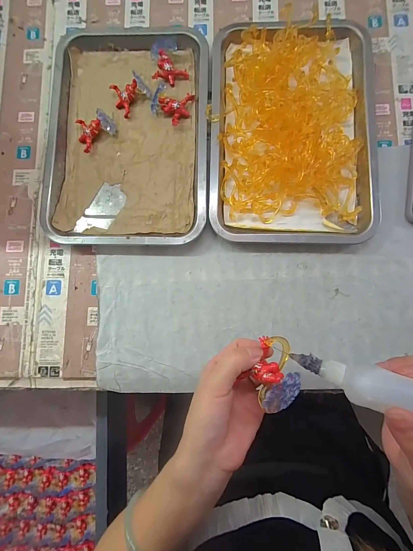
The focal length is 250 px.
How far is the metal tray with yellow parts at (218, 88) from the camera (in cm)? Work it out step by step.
Edge pixels: (279, 21), (279, 244)
Real size ≈ 29.1 cm
Apparent size = 244 - 21 = 223 px
Depth = focal length × real size / apparent size = 250 × 29.1 / 223 = 32.6 cm
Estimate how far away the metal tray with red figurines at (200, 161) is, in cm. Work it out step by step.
Edge pixels: (123, 29), (123, 246)
Real size ≈ 29.5 cm
Apparent size = 246 - 29 = 217 px
Depth = focal length × real size / apparent size = 250 × 29.5 / 217 = 34.0 cm
